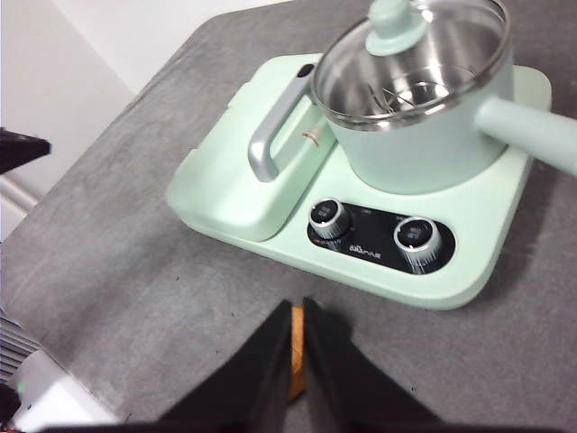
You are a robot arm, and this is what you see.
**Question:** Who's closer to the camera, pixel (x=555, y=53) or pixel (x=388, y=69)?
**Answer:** Pixel (x=388, y=69)

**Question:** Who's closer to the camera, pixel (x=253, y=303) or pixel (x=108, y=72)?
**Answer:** Pixel (x=253, y=303)

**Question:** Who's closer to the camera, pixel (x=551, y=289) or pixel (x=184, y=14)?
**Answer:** Pixel (x=551, y=289)

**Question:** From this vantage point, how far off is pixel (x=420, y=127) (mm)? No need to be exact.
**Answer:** 292mm

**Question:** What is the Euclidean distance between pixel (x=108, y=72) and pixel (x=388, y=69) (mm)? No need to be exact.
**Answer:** 1511mm

